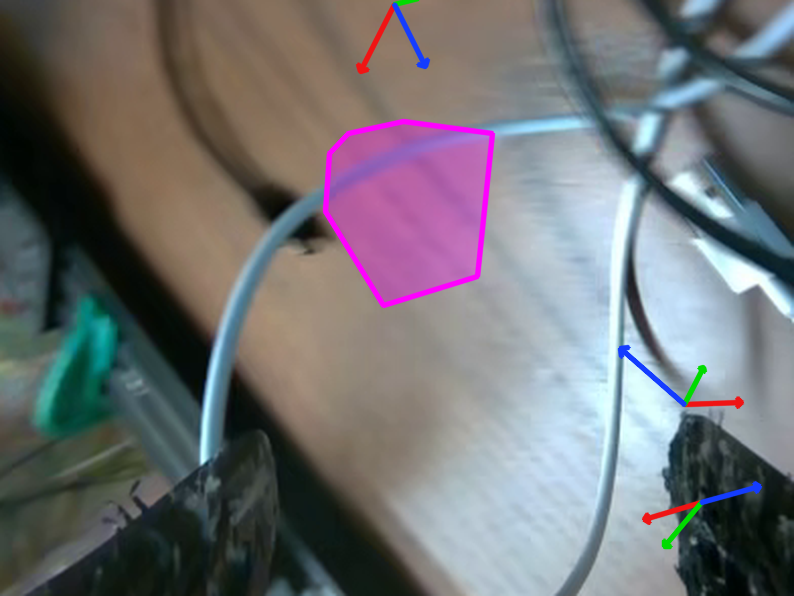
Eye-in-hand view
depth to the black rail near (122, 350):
10.8 in
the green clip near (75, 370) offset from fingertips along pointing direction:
6.3 in
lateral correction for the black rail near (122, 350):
left
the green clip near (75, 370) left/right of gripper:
left
